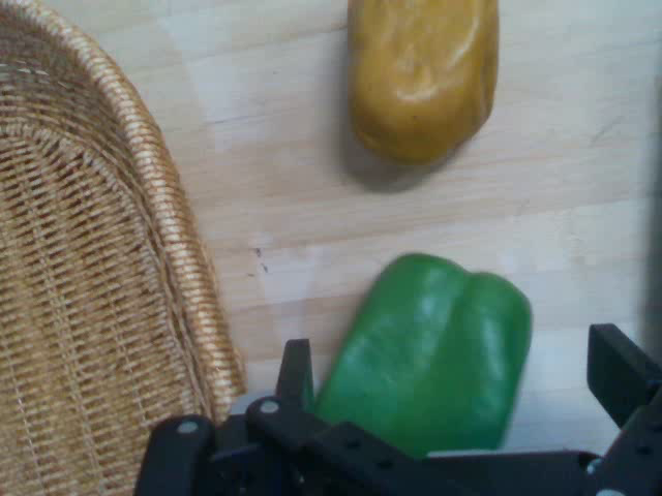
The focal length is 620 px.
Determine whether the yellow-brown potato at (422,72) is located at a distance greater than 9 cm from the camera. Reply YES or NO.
YES
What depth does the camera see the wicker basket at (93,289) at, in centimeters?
It's about 29.7 cm away.
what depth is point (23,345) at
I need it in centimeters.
30.2 cm from the camera.
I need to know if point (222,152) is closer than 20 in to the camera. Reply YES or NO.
YES
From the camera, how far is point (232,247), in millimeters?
Close to 291 mm.
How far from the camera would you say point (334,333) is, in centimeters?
About 28.0 cm.
